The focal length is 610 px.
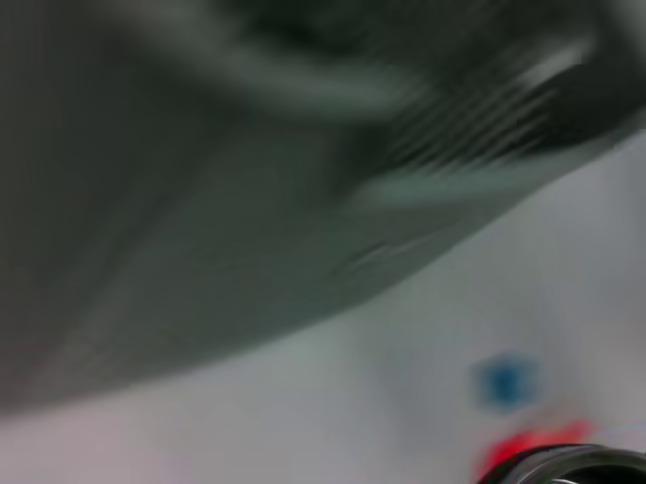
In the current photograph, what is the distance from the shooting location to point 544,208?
78.2cm

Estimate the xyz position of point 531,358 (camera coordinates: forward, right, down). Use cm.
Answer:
(56.9, 19.7, 10.3)

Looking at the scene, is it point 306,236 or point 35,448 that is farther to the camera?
point 35,448

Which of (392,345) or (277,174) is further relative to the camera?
(392,345)

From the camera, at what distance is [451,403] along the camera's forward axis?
0.457 metres

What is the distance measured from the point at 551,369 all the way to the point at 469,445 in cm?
17.8

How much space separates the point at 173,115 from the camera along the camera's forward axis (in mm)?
138

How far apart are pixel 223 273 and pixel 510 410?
0.379 meters

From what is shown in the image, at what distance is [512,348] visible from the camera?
0.557m

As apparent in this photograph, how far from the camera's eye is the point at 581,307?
702mm

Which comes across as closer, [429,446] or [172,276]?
[172,276]

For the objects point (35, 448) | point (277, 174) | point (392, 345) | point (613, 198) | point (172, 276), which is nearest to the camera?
point (277, 174)

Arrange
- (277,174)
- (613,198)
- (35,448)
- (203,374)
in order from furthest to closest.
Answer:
(613,198), (203,374), (35,448), (277,174)

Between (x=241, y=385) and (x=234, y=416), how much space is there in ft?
0.063

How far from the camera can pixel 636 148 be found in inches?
32.82

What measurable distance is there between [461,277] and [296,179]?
16.72 inches

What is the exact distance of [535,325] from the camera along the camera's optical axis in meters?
0.607

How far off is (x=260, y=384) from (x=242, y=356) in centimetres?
1.9

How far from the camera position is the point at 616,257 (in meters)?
0.856

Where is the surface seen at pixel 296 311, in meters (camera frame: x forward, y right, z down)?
(0.288, -0.010, 0.031)

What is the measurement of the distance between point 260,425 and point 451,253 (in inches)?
11.68

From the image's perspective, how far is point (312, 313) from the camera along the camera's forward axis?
305 mm

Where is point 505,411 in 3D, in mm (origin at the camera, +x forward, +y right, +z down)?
(497, 151, 133)
